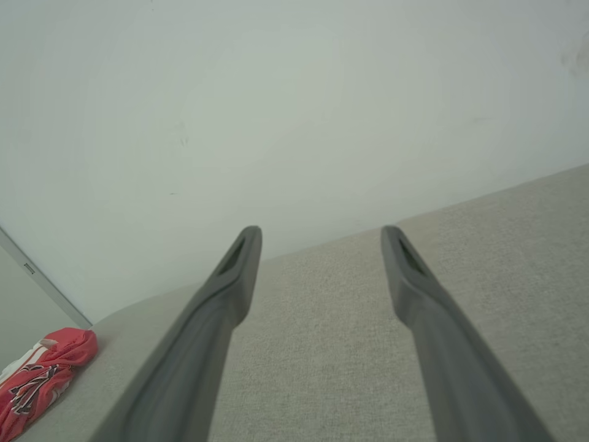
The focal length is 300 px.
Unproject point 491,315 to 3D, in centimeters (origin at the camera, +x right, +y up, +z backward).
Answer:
(16.7, -8.0, -24.0)

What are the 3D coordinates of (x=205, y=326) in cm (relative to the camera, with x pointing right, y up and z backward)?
(-2.1, -2.5, -7.3)

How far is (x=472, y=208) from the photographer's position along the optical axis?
0.398 metres

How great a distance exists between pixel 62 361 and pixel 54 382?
0.038 meters

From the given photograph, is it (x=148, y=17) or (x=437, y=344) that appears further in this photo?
(x=148, y=17)

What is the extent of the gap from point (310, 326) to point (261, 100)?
1.437 feet

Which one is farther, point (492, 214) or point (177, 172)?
point (177, 172)

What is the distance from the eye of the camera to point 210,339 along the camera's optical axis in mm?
72

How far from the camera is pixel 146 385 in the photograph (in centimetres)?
6.0

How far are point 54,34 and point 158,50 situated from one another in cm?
23.7

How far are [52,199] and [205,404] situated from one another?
3.273ft

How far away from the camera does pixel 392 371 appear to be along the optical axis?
0.790 ft

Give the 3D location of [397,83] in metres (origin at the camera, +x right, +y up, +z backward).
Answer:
(0.181, 0.244, -0.510)

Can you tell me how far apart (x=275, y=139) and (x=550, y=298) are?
1.683ft

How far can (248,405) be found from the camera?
28.0cm

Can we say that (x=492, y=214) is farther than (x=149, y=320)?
No

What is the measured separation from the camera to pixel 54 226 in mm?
882

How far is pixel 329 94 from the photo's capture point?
1.796ft

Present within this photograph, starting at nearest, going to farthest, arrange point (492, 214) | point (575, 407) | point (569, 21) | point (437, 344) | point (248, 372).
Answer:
point (437, 344)
point (575, 407)
point (248, 372)
point (492, 214)
point (569, 21)

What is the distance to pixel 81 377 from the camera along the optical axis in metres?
0.480

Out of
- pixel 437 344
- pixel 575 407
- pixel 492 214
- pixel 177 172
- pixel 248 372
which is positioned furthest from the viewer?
pixel 177 172

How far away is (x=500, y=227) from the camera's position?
330mm

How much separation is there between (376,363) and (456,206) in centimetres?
27.7
